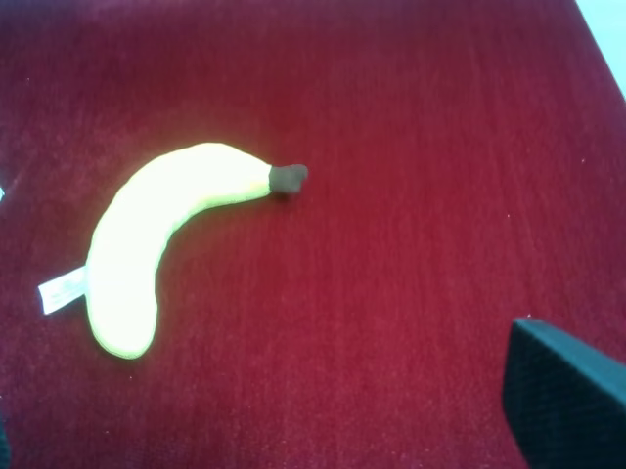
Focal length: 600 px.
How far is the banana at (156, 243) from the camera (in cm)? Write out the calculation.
True size ≈ 15.4 cm
Edge pixels: (88, 316), (244, 152)
Size in pixels = √((244 - 88)² + (316 - 152)²) = 226 px
Distance = focal length × true size / size in pixels = 600 × 15.4 / 226 = 40.9 cm
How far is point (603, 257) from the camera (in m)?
0.408
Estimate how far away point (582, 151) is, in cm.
46.0
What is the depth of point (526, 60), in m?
0.517
